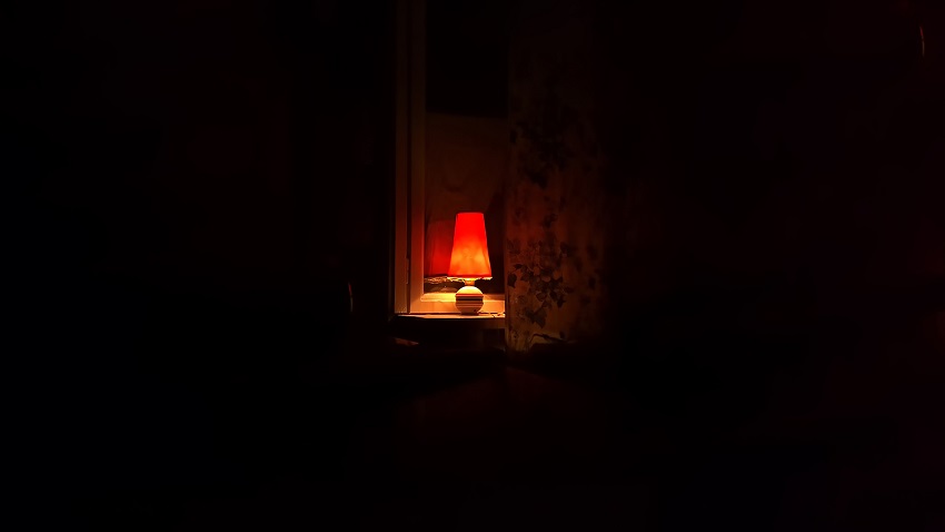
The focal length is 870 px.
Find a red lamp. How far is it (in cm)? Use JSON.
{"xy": [469, 260], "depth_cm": 277.7}
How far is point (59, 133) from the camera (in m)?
2.035
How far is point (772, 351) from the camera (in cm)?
166.4
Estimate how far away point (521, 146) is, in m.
2.154
